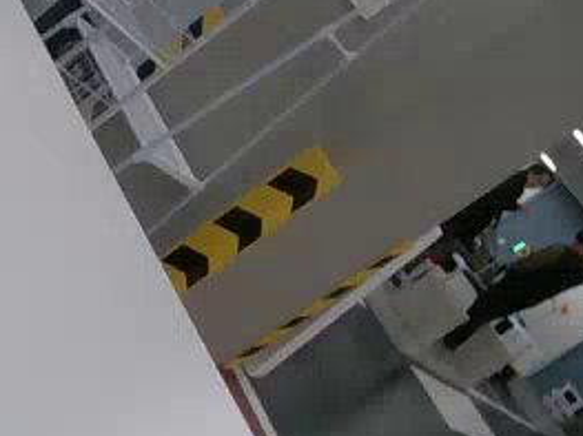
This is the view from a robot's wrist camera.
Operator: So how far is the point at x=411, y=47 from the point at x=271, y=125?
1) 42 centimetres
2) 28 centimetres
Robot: 1
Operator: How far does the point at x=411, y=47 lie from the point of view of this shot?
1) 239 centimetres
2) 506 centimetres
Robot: 1
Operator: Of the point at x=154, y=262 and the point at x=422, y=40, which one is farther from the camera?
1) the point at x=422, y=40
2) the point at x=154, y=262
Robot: 1
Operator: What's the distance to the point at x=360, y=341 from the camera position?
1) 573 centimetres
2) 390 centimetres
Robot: 1
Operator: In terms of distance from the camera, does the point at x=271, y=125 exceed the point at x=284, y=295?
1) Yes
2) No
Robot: 2
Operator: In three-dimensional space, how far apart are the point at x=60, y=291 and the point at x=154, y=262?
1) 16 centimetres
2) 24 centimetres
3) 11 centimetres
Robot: 1
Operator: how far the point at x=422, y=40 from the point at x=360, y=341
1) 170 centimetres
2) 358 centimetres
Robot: 2
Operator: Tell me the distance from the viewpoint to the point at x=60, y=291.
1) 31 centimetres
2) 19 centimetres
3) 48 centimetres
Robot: 3
